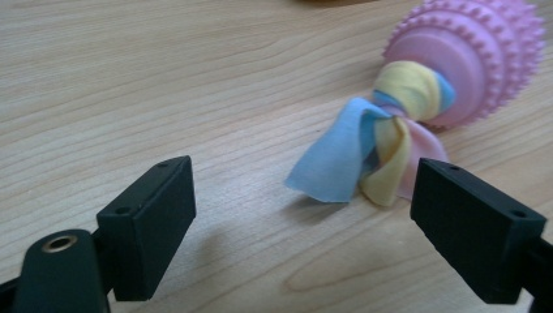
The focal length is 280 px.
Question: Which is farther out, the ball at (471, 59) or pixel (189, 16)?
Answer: Pixel (189, 16)

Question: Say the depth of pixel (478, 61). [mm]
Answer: 99 mm

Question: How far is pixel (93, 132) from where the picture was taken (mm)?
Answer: 134 mm

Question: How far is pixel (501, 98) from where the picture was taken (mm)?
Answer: 108 mm

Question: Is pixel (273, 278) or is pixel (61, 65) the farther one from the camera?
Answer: Pixel (61, 65)

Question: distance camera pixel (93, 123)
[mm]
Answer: 137 mm

